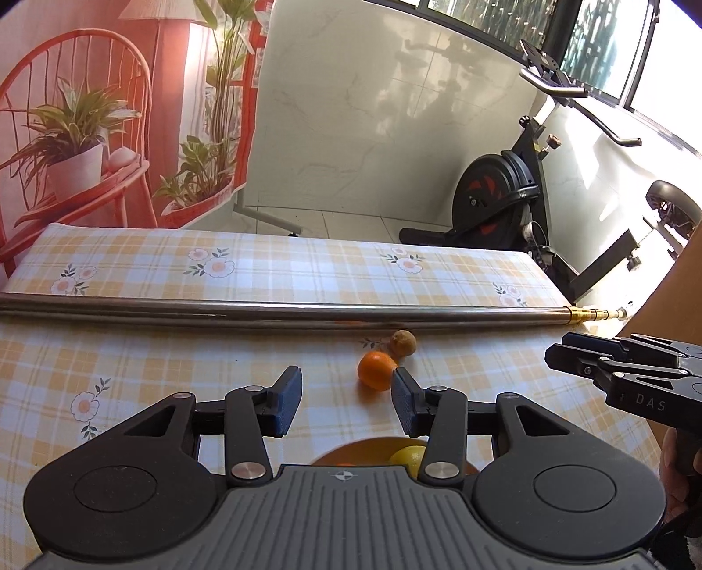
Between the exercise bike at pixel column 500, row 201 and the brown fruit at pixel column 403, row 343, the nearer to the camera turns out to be the brown fruit.
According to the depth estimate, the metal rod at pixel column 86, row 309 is 26.0 centimeters from the camera.
